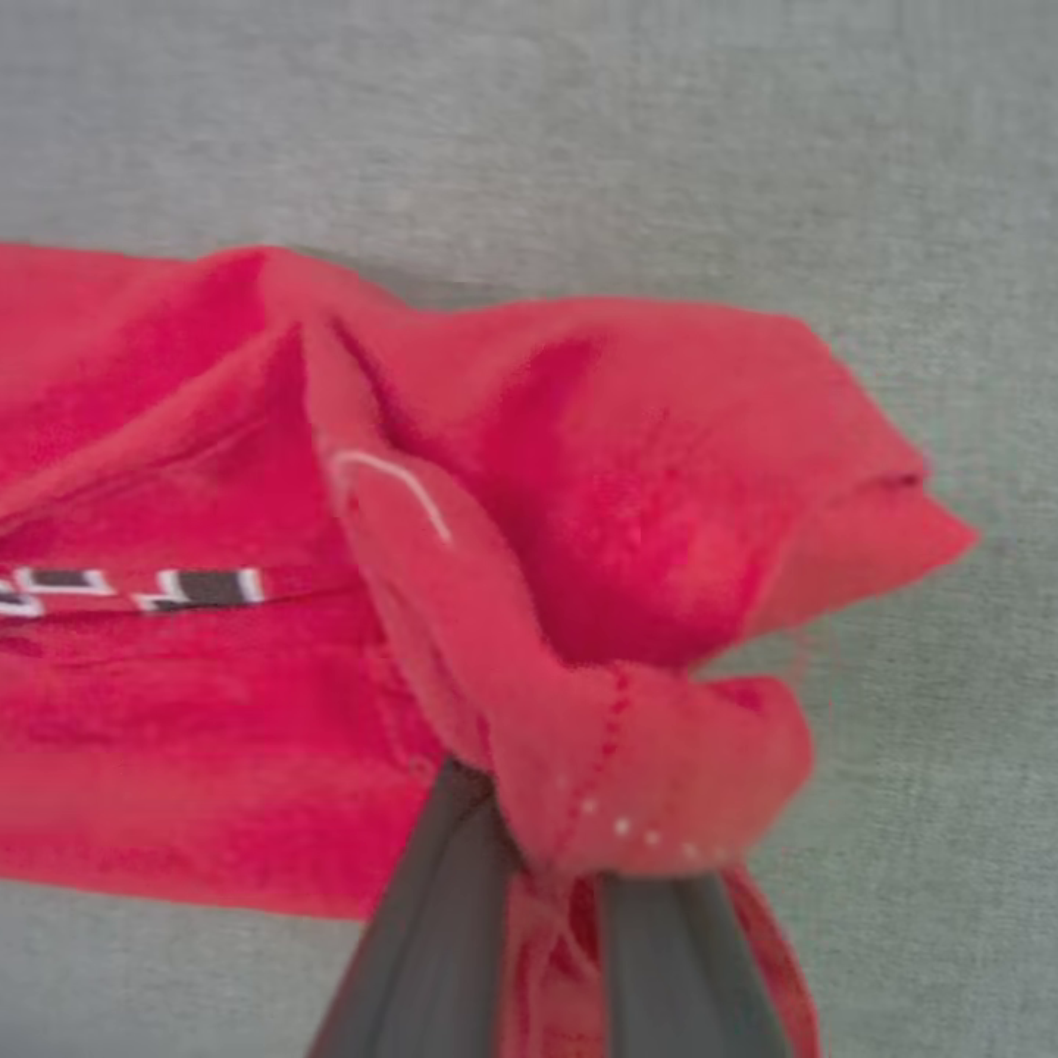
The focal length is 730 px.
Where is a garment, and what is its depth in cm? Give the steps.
Location: (125, 545)
Endpoints: (220, 902), (304, 258)
Apparent size = √((304 - 220)² + (902 - 258)²) = 649 px
Real size ≈ 13.7 cm
Depth = focal length × real size / apparent size = 730 × 13.7 / 649 = 15.4 cm
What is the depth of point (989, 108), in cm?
14.8
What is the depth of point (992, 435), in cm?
14.7
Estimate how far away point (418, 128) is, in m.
0.156
